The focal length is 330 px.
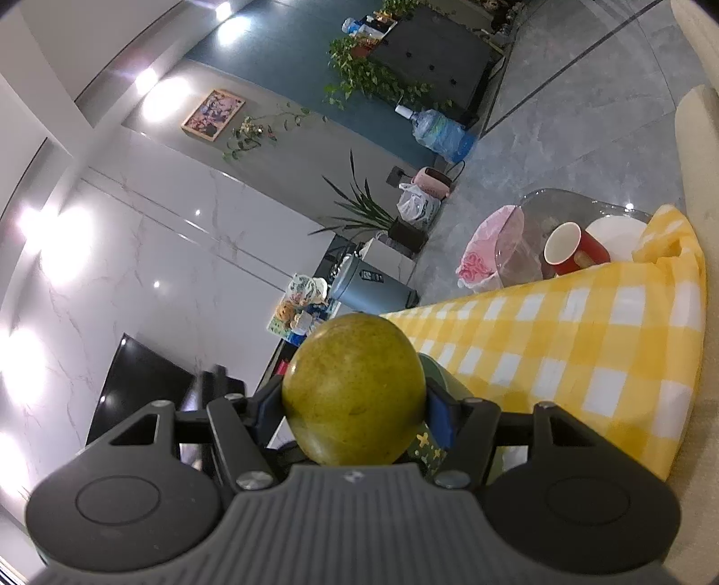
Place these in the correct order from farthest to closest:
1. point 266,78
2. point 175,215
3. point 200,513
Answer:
point 266,78 > point 175,215 > point 200,513

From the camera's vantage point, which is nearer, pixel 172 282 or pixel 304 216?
pixel 172 282

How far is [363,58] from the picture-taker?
2.020 metres

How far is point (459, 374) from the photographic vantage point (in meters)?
0.328

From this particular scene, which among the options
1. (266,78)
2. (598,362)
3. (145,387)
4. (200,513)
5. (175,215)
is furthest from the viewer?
(266,78)

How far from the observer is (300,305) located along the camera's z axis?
76.86 inches

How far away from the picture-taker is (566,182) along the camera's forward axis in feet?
2.965

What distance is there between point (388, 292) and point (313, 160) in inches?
43.46

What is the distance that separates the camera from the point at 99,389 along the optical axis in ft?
5.365

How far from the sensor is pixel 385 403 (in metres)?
0.107

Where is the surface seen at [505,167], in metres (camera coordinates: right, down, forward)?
(0.726, -0.655, 1.412)

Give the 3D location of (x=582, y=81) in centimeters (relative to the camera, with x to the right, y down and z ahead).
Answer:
(98.5, -96.2, 96.6)

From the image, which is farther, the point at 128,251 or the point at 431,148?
the point at 431,148

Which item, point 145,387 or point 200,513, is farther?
point 145,387

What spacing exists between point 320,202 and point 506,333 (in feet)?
6.472

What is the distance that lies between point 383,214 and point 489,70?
1903 mm

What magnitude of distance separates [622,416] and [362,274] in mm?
1502

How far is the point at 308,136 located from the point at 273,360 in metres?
1.502

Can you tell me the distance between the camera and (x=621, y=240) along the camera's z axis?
1.332ft

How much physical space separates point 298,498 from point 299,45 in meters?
3.021

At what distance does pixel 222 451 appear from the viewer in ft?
0.220

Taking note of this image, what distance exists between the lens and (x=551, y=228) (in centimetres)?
54.7

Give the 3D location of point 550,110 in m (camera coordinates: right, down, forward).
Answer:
(0.898, -0.882, 1.166)
